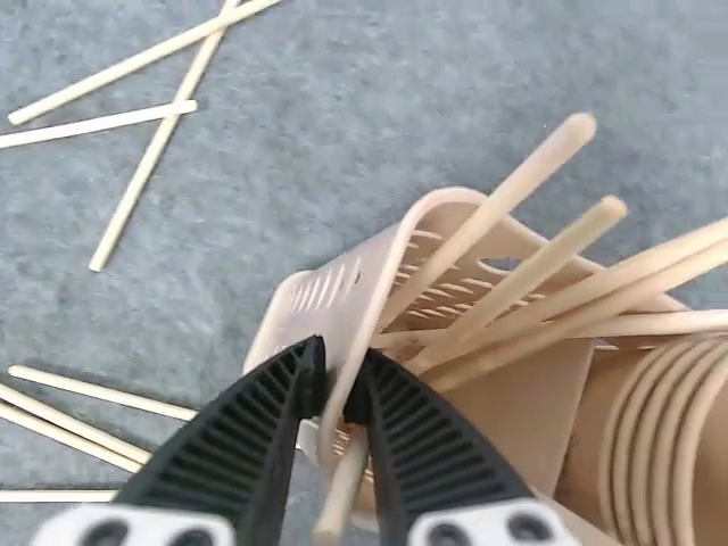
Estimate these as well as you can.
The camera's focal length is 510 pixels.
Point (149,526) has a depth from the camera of 2.8 in.
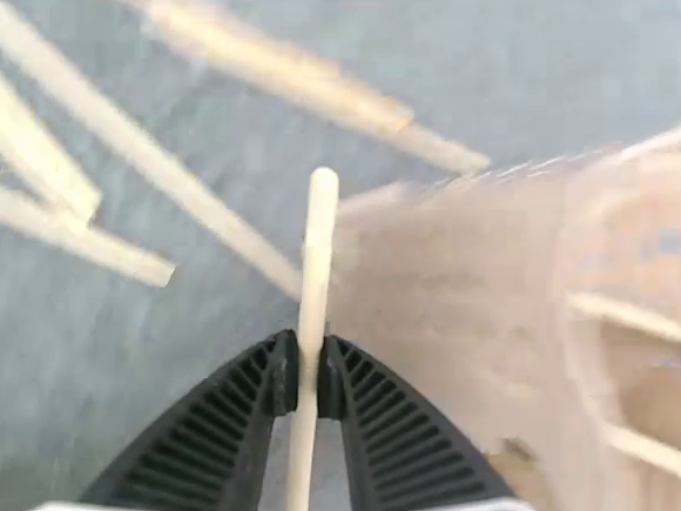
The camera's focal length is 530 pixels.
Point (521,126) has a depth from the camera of 12.4 in.
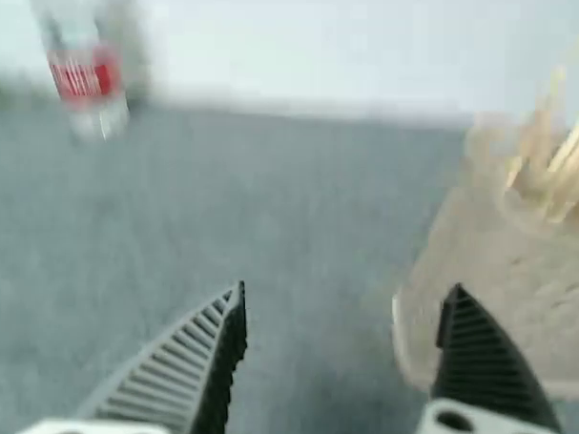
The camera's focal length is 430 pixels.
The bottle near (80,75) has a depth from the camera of 16.6 in.
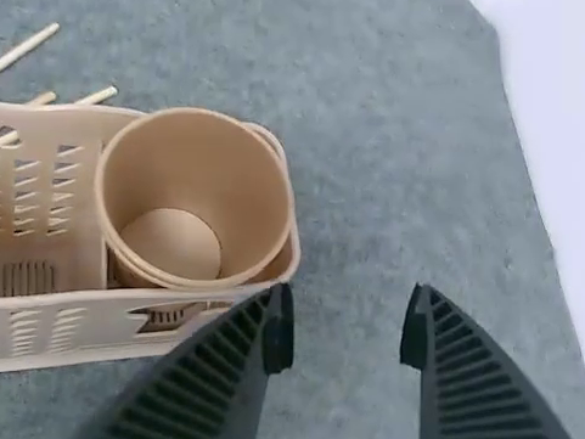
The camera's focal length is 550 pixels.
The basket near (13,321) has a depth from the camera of 8.2 in.
